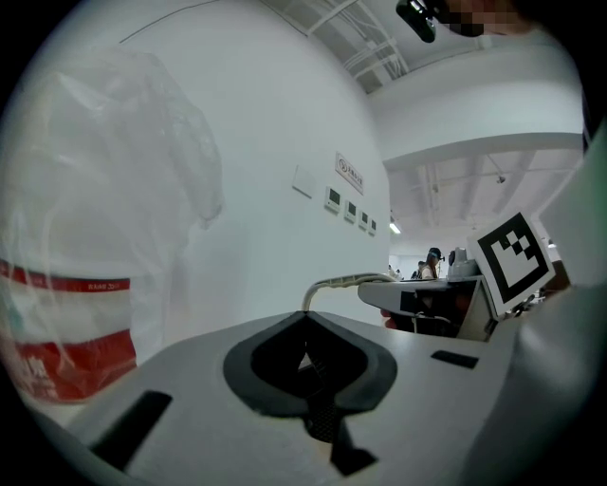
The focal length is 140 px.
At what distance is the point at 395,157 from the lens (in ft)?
3.310

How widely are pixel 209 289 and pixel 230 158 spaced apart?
0.313m

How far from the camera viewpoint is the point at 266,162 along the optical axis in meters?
0.371

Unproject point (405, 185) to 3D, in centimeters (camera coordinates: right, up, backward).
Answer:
(255.1, 140.2, -298.7)

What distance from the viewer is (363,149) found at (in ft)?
2.702

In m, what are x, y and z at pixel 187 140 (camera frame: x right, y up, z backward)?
(-0.087, 0.076, -0.076)

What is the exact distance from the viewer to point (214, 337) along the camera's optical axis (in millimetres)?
64

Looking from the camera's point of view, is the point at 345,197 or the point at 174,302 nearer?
the point at 174,302

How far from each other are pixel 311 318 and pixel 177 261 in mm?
295

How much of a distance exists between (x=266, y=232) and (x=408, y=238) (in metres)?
6.909

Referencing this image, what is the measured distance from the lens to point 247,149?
330 millimetres

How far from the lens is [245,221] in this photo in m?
0.334

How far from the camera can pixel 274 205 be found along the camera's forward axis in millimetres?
389

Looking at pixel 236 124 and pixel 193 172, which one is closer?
pixel 193 172

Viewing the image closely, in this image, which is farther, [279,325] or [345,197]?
[345,197]

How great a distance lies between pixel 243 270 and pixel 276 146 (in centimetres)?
37.2

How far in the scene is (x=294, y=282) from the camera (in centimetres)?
43.0
